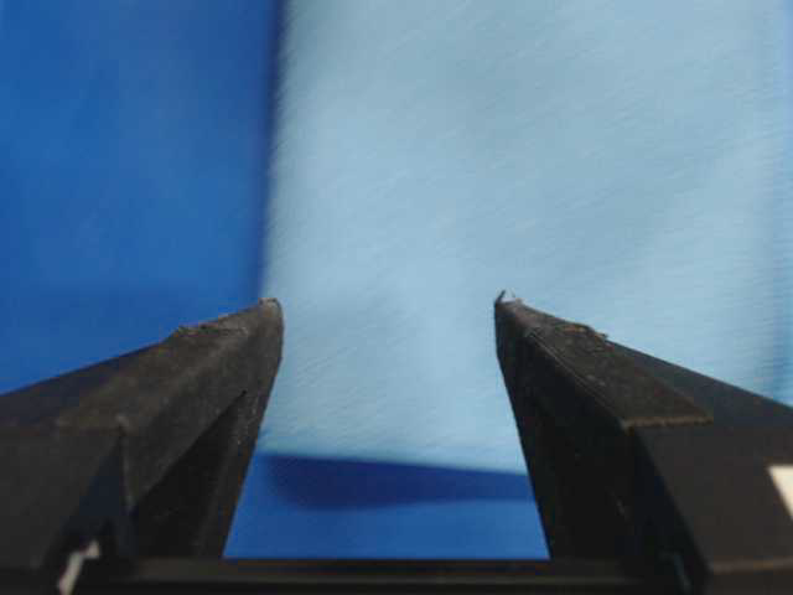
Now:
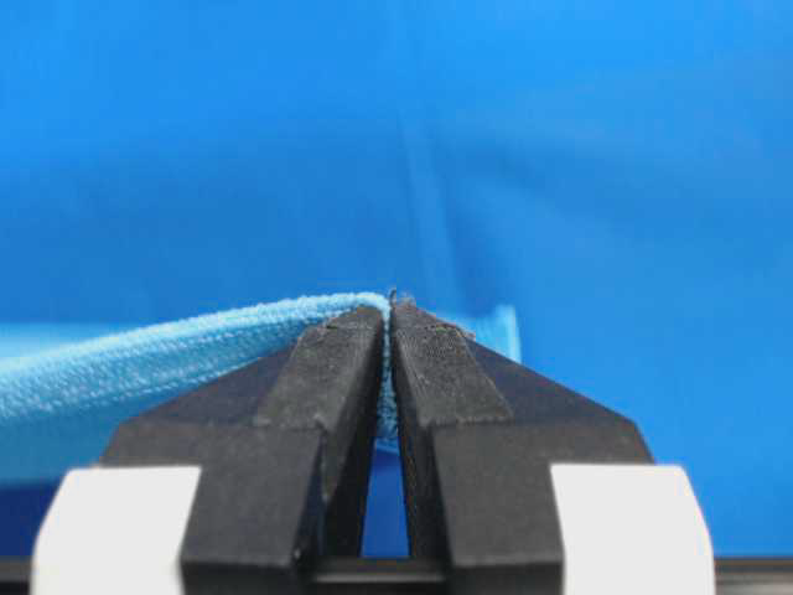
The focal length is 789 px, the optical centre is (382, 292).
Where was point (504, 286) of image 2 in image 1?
out of view
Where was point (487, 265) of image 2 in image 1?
out of view
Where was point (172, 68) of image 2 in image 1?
out of view
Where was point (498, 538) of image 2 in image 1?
on the gripper
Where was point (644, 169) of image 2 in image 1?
out of view
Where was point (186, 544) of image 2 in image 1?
on the gripper
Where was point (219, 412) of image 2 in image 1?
on the gripper
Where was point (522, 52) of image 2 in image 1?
out of view
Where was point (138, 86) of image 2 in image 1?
out of view
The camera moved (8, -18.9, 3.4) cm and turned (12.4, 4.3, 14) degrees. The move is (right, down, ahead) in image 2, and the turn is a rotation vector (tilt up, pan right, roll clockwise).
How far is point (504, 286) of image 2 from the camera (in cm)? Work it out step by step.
Same point in image 1: out of view, so can't triangulate
Depth: about 25.9 cm
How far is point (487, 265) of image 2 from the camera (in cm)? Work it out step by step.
Same point in image 1: out of view, so can't triangulate
Depth: about 26.3 cm
